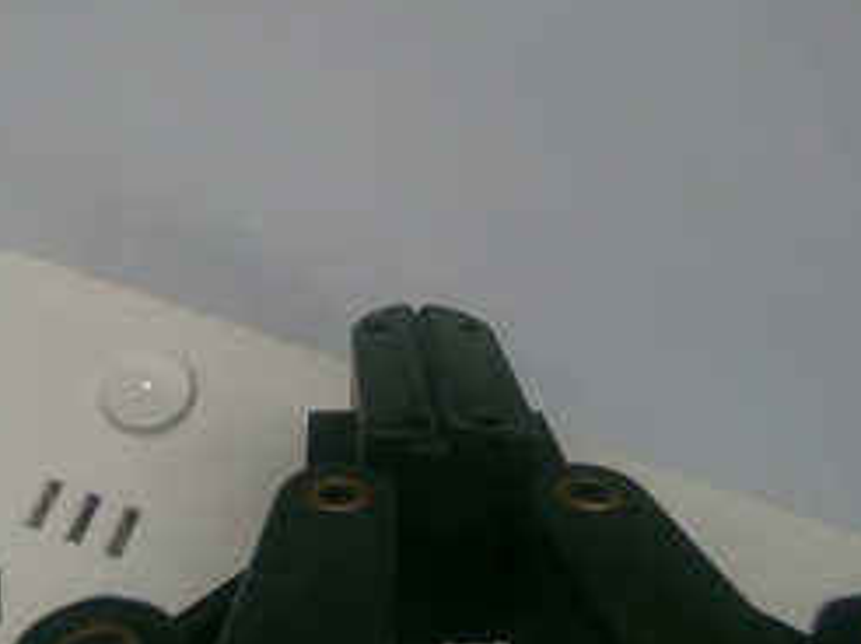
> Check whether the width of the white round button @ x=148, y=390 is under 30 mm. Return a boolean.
true
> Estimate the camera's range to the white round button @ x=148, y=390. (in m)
0.121 m
